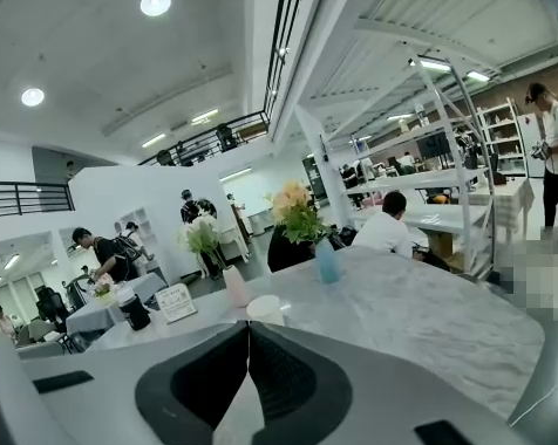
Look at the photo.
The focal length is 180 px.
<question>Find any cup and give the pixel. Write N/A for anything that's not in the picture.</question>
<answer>(266, 310)</answer>
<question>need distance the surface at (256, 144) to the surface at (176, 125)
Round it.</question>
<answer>Roughly 3.3 meters.</answer>
